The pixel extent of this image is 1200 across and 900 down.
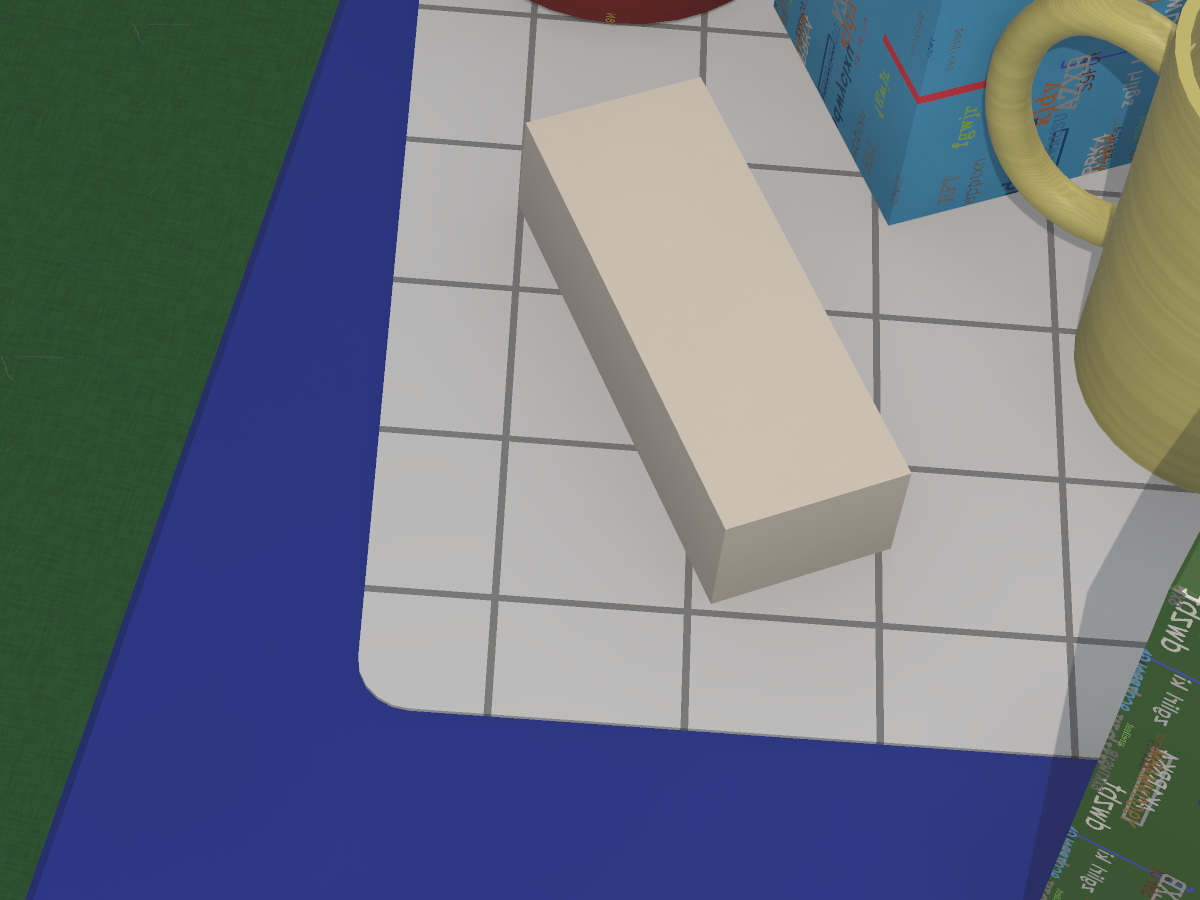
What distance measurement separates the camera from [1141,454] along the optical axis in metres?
0.71

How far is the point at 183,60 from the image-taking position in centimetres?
175.4

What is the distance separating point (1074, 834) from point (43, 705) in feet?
3.28

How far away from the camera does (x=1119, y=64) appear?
728mm

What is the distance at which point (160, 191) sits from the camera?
5.590 ft

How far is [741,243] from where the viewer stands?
0.71 meters

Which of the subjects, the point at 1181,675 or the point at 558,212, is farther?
the point at 558,212

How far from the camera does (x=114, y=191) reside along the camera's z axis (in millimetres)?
1702

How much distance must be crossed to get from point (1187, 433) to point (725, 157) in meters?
0.12

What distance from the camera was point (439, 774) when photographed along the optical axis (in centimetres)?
66.3

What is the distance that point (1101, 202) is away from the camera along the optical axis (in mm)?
720

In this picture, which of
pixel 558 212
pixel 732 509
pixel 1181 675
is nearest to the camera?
pixel 1181 675

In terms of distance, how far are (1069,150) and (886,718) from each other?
15.0 centimetres

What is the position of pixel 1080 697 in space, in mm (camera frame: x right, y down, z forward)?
(99, 51, 683)

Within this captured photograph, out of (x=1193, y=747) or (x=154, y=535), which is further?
(x=154, y=535)

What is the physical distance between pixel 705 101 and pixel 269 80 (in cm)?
104.9

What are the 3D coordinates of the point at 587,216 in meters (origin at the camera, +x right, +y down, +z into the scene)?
(-0.003, -0.050, 0.707)
